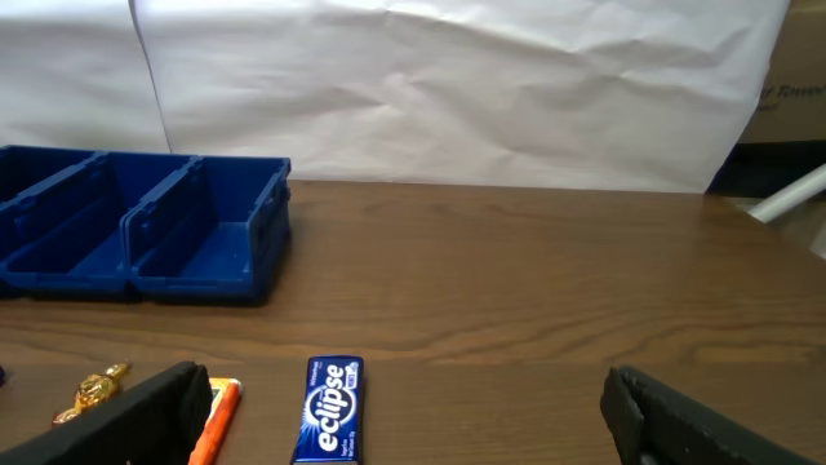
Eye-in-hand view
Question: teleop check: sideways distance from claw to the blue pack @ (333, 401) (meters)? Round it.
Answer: left by 0.05 meters

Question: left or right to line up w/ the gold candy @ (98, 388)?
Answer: left

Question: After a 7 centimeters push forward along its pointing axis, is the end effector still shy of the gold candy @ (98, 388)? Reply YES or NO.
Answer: YES

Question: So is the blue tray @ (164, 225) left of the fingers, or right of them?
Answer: left

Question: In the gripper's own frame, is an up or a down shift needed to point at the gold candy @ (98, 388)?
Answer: down

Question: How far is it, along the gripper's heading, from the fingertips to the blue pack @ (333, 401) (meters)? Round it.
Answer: roughly 0.11 meters

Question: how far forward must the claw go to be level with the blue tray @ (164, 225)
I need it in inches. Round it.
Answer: roughly 10 inches

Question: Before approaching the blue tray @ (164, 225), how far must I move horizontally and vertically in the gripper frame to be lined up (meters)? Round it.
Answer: left by 0.23 meters, down by 0.10 meters

